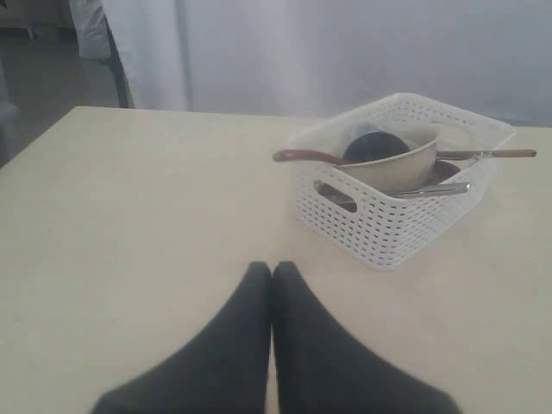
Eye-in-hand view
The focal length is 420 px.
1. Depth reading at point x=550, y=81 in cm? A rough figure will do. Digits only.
84
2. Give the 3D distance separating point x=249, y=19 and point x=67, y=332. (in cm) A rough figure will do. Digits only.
68
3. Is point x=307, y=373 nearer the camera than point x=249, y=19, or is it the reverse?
point x=307, y=373
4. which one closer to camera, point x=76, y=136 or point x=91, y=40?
point x=76, y=136
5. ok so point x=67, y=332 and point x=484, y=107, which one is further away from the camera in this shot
point x=484, y=107
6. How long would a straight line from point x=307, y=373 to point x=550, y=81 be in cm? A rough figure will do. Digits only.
97
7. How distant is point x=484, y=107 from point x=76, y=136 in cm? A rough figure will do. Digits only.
78
